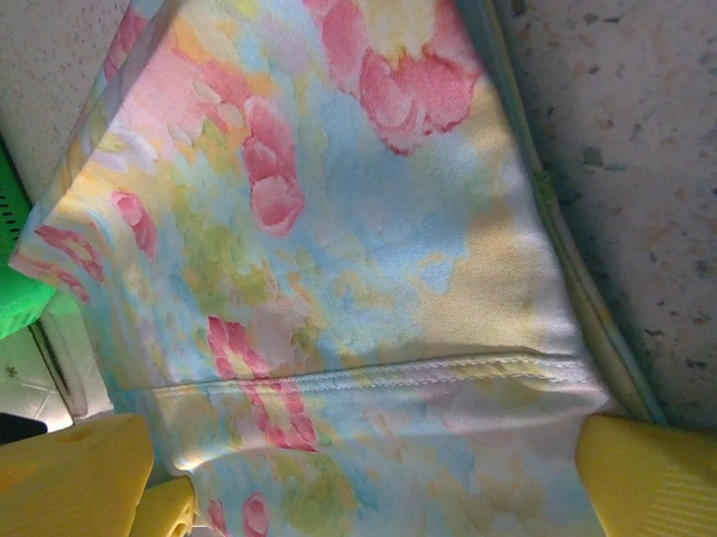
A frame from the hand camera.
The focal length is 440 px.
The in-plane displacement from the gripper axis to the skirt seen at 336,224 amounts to 0.8 centimetres to the left and 3.3 centimetres up.
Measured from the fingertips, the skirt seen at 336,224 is 5.3 centimetres away.
